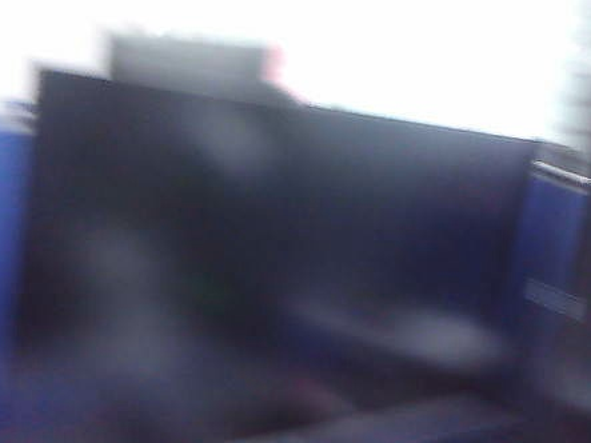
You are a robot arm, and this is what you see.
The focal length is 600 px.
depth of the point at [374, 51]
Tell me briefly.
158.8 cm or so.
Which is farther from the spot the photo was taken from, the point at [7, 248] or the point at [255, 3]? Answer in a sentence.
The point at [255, 3] is the more distant one.
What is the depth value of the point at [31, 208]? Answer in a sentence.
It's 45.7 cm away.
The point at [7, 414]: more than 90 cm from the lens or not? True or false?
false
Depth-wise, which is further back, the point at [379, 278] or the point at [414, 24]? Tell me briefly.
Looks like the point at [414, 24].
